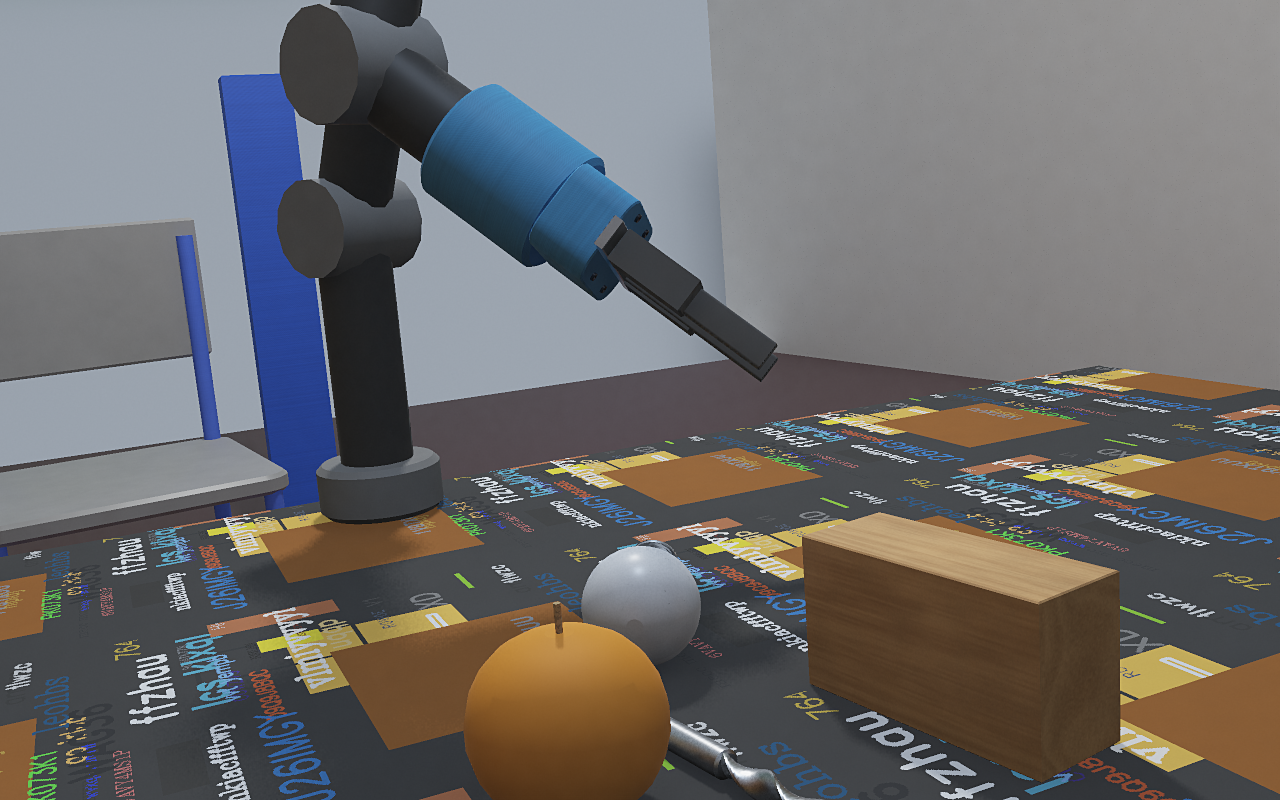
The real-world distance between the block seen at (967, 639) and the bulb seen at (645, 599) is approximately 14 cm.
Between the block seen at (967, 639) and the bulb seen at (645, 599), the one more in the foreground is the block.
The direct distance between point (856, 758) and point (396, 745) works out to 18 cm.
